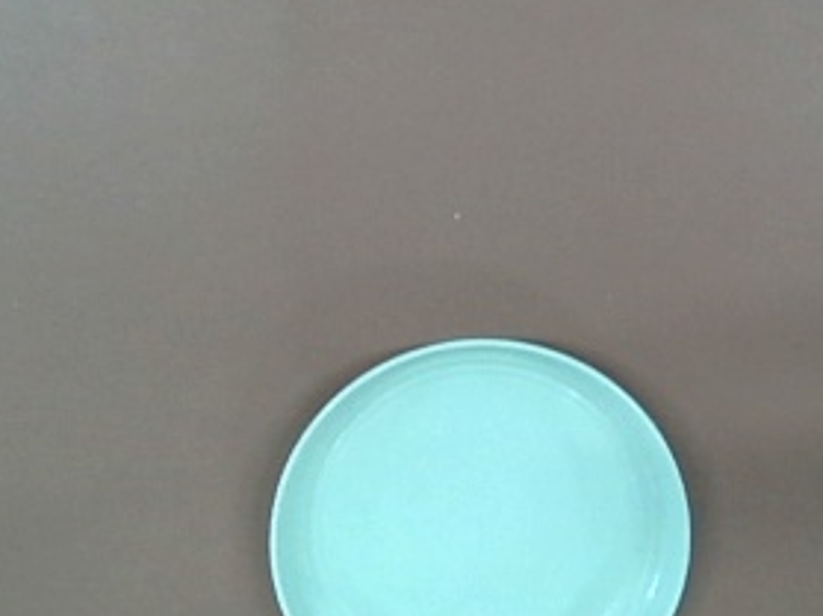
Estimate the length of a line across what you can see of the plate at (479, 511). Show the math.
Actual span ≈ 19.8 cm
Edges: (269, 539), (688, 539)
Span in the image = 688 - 269 = 419 px
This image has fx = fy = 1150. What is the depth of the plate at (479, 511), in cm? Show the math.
Depth = focal length * actual span / span in the image = 1150 * 19.8 / 419 = 54.3 cm
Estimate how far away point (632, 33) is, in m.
0.532
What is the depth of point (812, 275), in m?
0.551
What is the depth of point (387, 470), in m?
0.553
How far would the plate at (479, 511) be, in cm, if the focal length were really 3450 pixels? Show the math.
Depth = focal length * actual span / span in the image = 3450 * 19.8 / 419 = 163.0 cm
